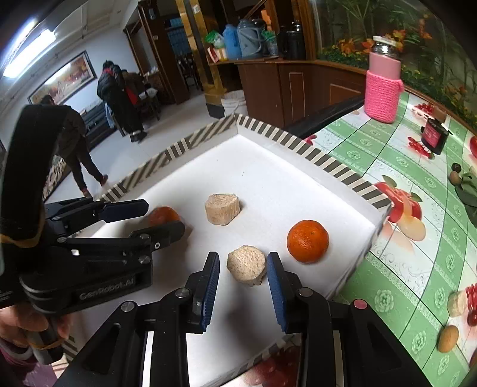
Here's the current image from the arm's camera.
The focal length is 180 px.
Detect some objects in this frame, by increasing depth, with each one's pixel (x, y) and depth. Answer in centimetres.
1. white cardboard box: [280, 180]; 19.3 cm
2. white bucket: [234, 101]; 151.2 cm

